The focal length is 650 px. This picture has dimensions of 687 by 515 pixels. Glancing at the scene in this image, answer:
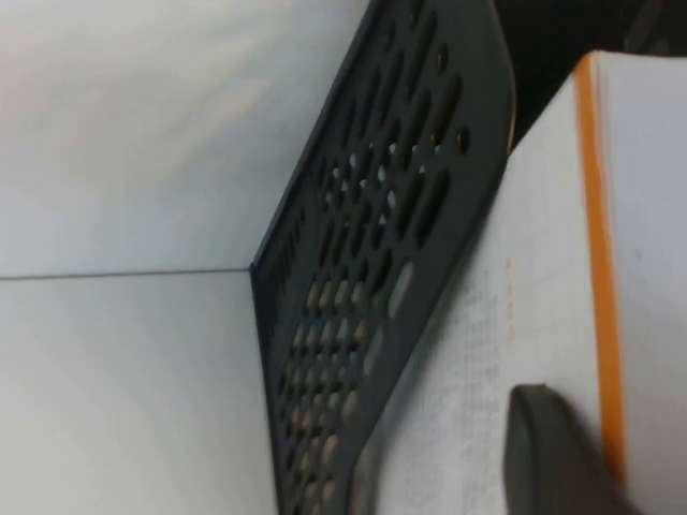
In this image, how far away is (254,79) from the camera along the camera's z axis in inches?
10.06

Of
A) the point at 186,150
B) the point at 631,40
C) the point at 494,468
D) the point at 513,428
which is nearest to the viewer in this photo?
the point at 513,428

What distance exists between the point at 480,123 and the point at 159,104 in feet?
0.50

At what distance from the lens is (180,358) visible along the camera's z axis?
42.8 centimetres

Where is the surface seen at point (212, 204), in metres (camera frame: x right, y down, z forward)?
(-0.068, -0.033, 0.346)

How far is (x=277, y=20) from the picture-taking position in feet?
0.75

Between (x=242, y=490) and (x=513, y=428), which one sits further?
(x=242, y=490)

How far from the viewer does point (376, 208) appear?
223 millimetres

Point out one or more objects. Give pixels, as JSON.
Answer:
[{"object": "book", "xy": [515, 300]}]

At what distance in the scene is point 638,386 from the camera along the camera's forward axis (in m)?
0.10

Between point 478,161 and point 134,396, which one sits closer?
point 478,161

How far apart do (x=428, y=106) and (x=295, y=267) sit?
15.1 centimetres

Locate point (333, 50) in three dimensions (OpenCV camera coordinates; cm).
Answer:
(-0.2, -8.1, 24.5)

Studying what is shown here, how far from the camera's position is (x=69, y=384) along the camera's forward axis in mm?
401

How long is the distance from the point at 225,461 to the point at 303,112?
0.769 feet

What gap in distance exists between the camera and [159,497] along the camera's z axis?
385mm

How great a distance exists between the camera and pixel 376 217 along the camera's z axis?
0.22m

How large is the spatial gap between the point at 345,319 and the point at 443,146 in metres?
0.10
